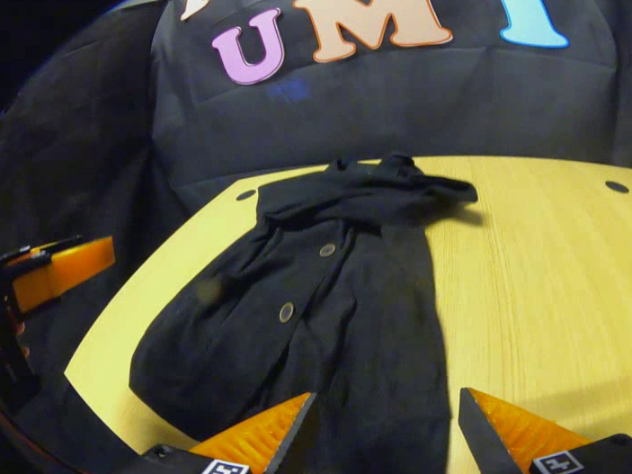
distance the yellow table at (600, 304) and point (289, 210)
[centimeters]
43.0 cm

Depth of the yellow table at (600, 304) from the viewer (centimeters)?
18.5 cm

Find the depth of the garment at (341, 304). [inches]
11.7 in

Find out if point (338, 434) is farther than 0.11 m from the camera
Yep

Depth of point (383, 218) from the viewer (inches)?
14.5 in

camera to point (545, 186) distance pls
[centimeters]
40.3 cm

